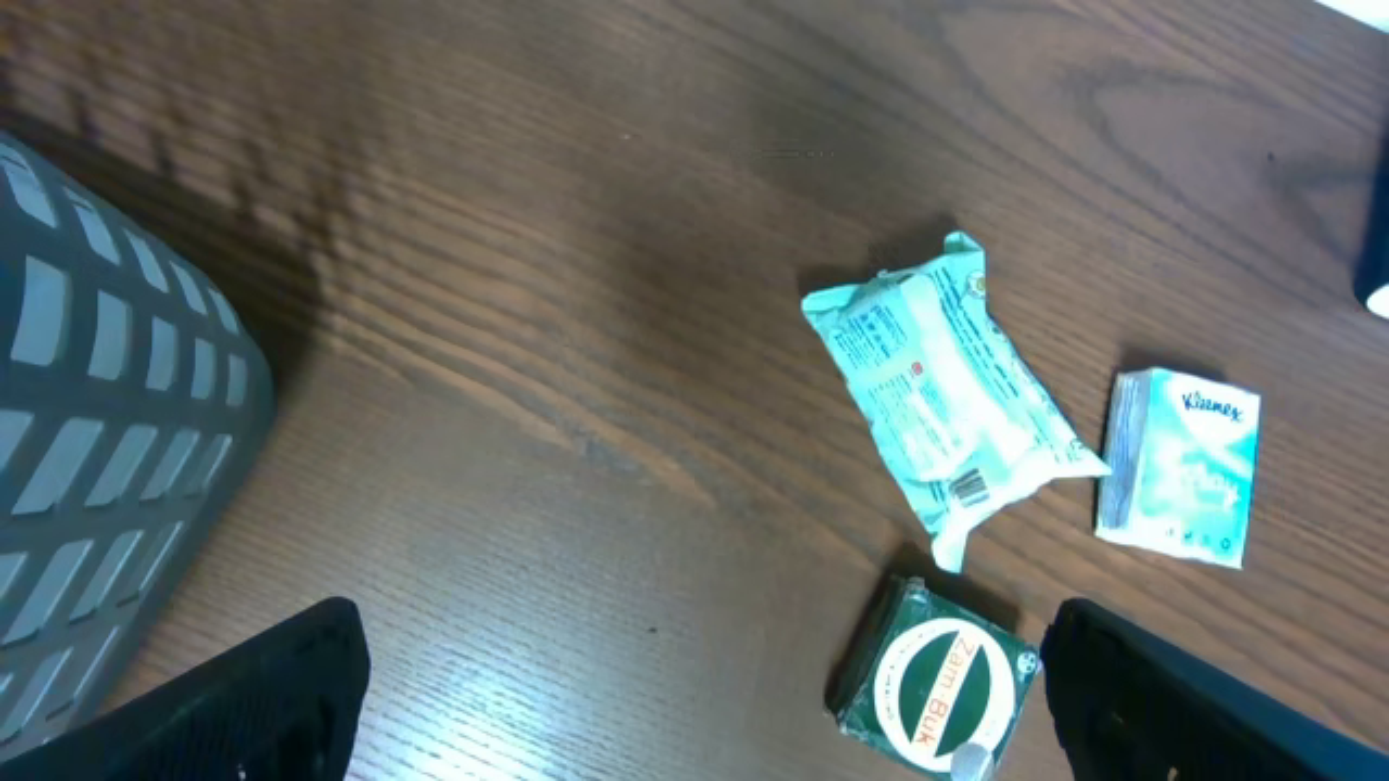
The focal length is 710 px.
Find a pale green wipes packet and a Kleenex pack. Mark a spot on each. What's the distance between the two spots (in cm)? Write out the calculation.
Pale green wipes packet: at (977, 441), depth ≈ 27.2 cm
Kleenex pack: at (1183, 419), depth ≈ 28.7 cm
Difference in the image plane ≈ 9.2 cm
Depth difference = 28.7 - 27.2 = 1.5 cm
Straight-line distance = √(difference in the image plane² + depth difference²) = √(9.2² + 1.5²) = 9.3 cm
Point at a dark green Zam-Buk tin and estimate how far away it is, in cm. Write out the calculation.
Pixel: (927, 693)
Edges: (855, 642), (1015, 725)
Span in the image = √((1015 - 855)² + (725 - 642)²) = 180 px
True span ≈ 6.6 cm
Depth = focal length · true span / span in the image = 710 · 6.6 / 180 = 26.0 cm
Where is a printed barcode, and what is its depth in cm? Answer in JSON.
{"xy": [971, 489], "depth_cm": 27.2}
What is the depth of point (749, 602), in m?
0.29
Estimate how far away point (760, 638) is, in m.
0.29
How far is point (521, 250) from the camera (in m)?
0.30
